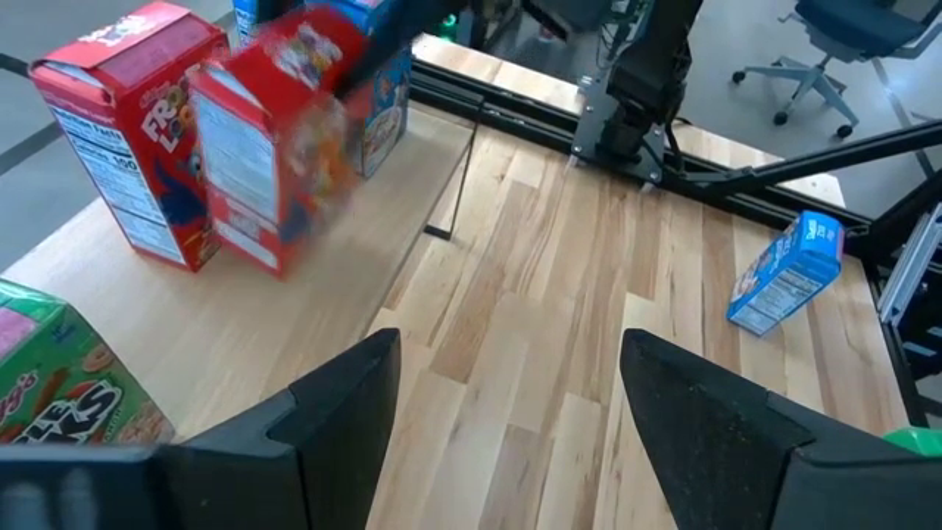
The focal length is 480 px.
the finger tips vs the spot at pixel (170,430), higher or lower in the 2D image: higher
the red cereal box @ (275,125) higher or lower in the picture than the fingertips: higher
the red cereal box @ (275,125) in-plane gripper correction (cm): left 8.4, up 4.5
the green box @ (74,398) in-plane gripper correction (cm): left 14.3, down 3.8
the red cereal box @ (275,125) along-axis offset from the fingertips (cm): 8.7
